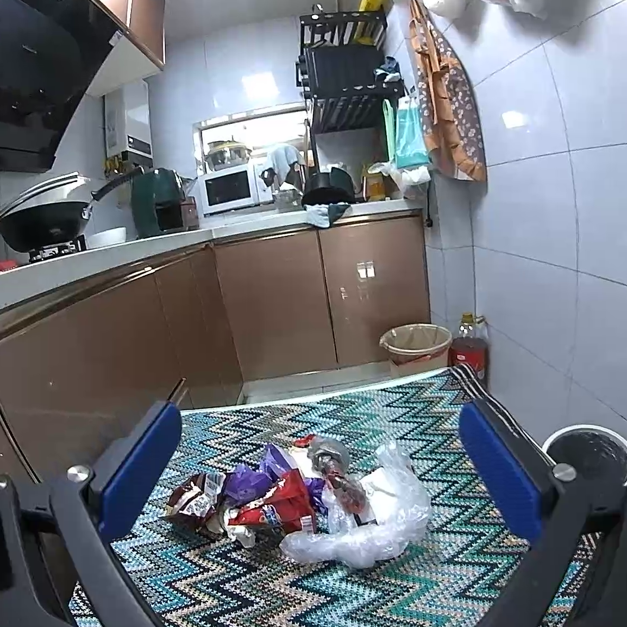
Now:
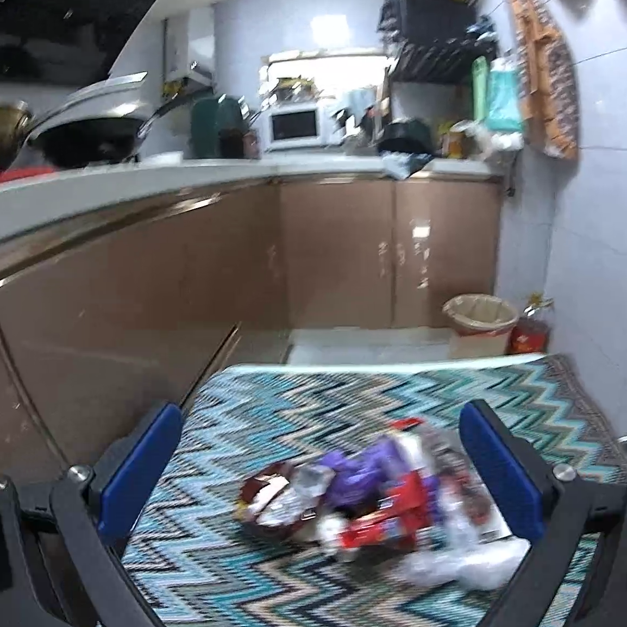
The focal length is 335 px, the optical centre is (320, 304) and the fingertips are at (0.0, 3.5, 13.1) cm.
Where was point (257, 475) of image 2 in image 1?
[181, 486]
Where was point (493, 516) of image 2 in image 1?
[367, 505]
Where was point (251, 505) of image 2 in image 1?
[174, 507]
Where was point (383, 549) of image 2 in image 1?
[270, 532]
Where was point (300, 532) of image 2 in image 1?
[210, 525]
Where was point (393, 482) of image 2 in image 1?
[278, 482]
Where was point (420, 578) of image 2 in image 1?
[301, 555]
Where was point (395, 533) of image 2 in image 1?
[273, 517]
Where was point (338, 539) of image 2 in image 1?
[230, 524]
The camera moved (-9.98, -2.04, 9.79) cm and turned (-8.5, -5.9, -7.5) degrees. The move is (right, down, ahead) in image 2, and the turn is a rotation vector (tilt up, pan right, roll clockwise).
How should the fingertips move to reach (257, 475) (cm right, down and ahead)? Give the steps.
Match in image 1: (181, 486)
Lens distortion: too large to triangulate
Estimated depth ≈ 30.0 cm
Right of the camera ≈ -6.4 cm
Down from the camera ≈ 17.2 cm
Offset = (right, down, depth) - fingertips = (-6.4, 17.2, 30.0) - (0.0, 3.5, 13.1) = (-6.4, 13.7, 16.9) cm
Between the fingers? no
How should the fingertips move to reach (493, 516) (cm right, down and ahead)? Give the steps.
Match in image 1: (367, 505)
Lens distortion: too large to triangulate
Estimated depth ≈ 22.8 cm
Right of the camera ≈ 15.6 cm
Down from the camera ≈ 19.3 cm
Offset = (right, down, depth) - fingertips = (15.6, 19.3, 22.8) - (0.0, 3.5, 13.1) = (15.6, 15.8, 9.7) cm
Between the fingers? no
